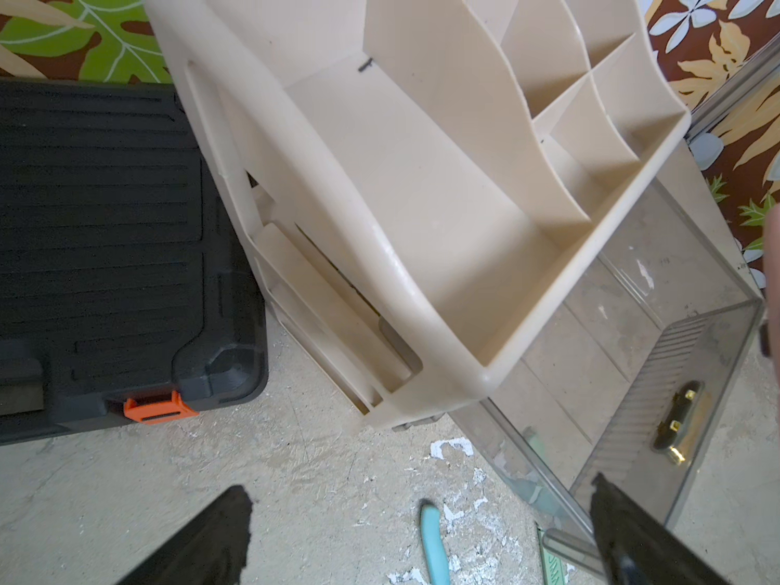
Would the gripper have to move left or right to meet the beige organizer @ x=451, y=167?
Right
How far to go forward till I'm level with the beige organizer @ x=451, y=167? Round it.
5 inches
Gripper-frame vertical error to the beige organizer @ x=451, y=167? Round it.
3 inches up
